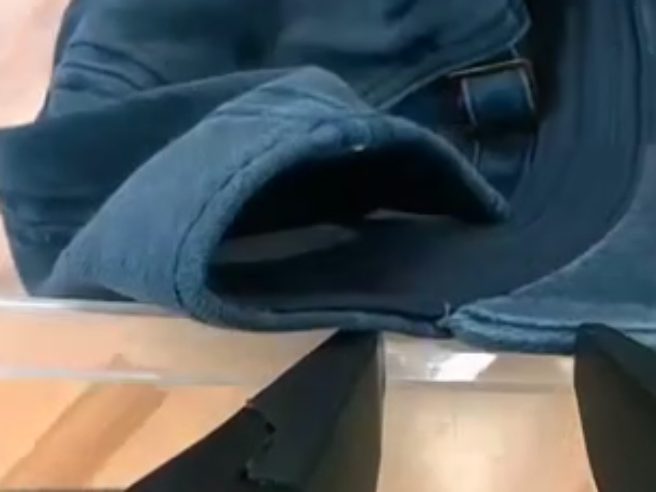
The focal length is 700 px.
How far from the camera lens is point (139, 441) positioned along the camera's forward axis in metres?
0.249

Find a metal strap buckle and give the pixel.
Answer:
[496, 96]

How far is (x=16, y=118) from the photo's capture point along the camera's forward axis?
0.270 m

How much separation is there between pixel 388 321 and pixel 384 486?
6.34 inches

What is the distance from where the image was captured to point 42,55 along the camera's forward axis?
276mm

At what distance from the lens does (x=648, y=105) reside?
166 millimetres

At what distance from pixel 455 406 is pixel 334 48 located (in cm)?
13.7

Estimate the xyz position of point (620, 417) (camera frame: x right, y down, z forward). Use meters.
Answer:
(0.036, 0.021, 0.083)

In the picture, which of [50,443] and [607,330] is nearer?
[607,330]

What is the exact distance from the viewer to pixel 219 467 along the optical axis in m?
0.065

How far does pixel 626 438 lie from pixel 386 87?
14.0cm

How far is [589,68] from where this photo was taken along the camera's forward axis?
177 mm

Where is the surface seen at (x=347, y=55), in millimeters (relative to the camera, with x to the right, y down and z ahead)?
(6, -55, 202)

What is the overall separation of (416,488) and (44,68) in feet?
0.678

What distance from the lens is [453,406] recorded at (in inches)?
10.14

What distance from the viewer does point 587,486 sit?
25.4 centimetres
